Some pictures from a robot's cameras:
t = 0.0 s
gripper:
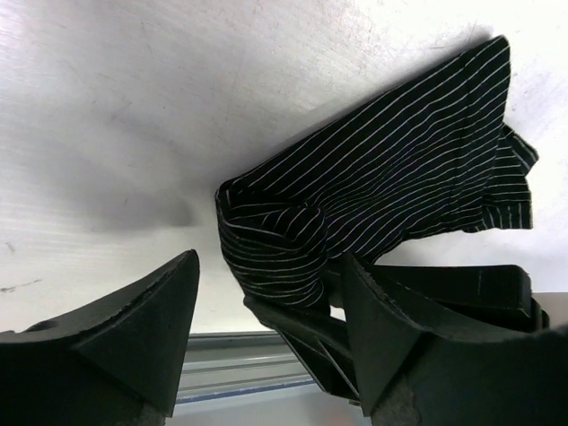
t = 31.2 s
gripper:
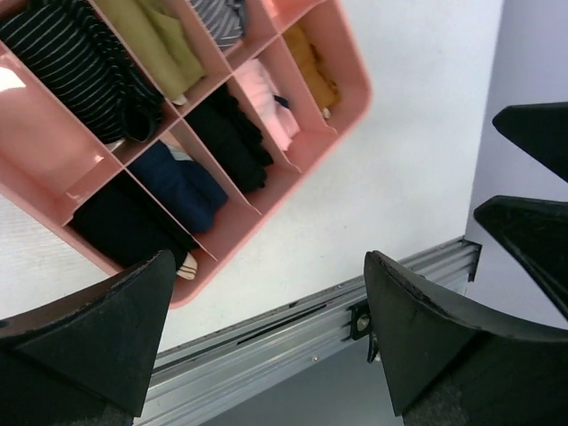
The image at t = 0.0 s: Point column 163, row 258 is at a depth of 17 cm.
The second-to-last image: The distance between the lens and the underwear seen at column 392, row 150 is 17 cm.
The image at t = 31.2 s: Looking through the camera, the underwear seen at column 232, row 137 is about 32 cm away.
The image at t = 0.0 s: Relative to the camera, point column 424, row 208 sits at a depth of 21 cm.
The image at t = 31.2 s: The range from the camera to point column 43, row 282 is 31 cm.
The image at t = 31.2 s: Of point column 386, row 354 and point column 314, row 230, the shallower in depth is point column 386, row 354.
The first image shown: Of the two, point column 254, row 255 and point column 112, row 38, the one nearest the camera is point column 112, row 38.
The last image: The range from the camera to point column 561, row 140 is 20 cm.
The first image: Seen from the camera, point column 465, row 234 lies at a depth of 27 cm.
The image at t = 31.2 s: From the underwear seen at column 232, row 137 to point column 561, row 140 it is 24 cm.
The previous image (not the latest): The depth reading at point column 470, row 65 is 15 cm.
